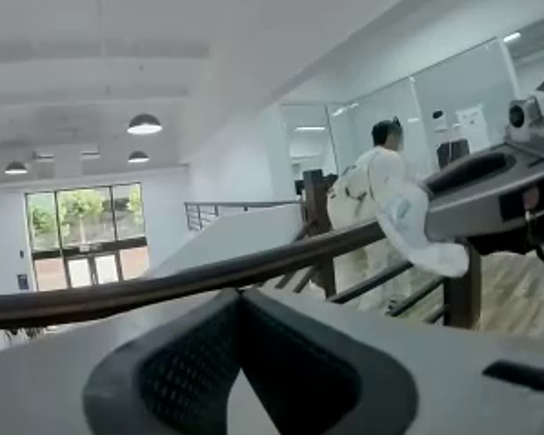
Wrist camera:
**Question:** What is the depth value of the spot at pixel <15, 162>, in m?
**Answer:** 4.85 meters.

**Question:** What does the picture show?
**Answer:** A bright, high-ceilinged indoor space seen past a black gripper, with dark railings, a person in pale clothes near glass panels, hanging lamps and large windows with greenery outside.

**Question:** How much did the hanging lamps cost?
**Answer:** I can't tell the lamps' price from the photo.

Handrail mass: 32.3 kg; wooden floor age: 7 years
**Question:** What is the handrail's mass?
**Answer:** The handrail's mass is 32.3 kg.

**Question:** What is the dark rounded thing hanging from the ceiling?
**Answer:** It is a dome-shaped ceiling lamp.

